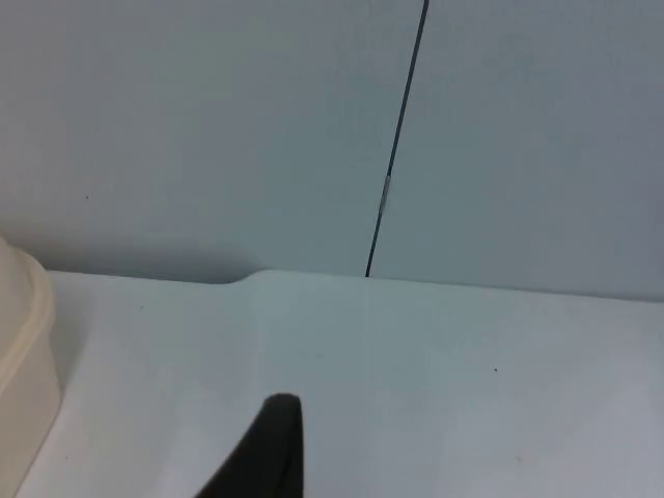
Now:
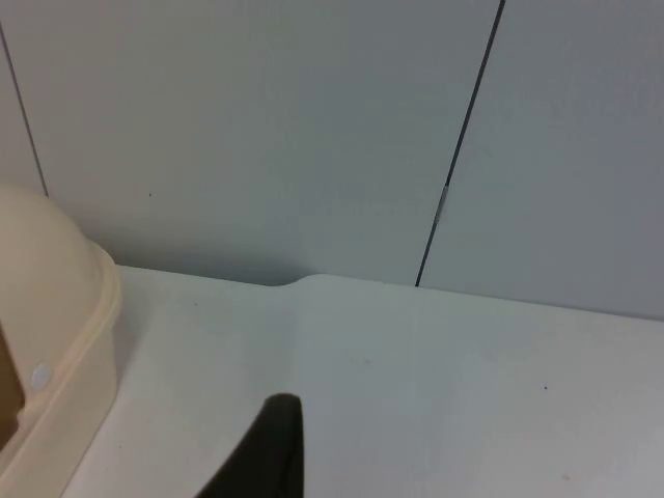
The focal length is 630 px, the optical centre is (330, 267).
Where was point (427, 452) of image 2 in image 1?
[381, 442]
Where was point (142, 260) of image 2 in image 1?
[85, 265]
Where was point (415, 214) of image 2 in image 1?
[359, 204]
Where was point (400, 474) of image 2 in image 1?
[355, 466]
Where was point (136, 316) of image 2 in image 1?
[79, 324]
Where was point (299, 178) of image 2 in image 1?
[239, 174]
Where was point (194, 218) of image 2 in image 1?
[135, 219]
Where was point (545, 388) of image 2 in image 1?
[495, 371]
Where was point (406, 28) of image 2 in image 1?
[334, 17]
